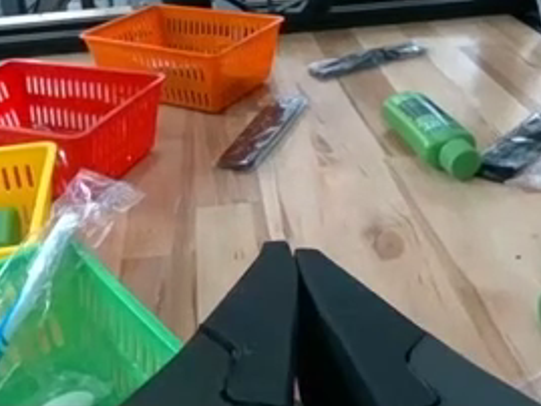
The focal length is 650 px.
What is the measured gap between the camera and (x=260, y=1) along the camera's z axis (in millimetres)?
892

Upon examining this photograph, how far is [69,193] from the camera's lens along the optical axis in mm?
344

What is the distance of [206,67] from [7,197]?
0.787 feet

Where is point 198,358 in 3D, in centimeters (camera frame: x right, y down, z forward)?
(-0.8, 1.6, 6.9)

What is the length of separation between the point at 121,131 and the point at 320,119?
197mm

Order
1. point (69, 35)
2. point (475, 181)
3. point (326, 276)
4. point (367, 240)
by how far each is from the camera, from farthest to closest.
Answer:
1. point (69, 35)
2. point (475, 181)
3. point (367, 240)
4. point (326, 276)

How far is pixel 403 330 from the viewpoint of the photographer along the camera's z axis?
0.249ft

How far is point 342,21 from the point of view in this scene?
884 mm

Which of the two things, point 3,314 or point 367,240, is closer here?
point 3,314

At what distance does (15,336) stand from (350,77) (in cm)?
50.0

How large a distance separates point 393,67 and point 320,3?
0.19 metres

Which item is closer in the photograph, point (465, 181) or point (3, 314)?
point (3, 314)

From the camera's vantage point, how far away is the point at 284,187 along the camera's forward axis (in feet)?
1.69

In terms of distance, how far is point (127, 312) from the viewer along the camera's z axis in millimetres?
296

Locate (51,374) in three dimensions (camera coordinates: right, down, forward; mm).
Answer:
(-115, 89, 335)

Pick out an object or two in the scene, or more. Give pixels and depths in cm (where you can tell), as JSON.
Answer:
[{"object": "orange basket", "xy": [184, 51]}, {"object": "packed toothbrush", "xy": [17, 314], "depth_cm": 30.8}]

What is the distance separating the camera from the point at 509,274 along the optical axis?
0.41 m

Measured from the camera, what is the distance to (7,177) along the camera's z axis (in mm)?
456
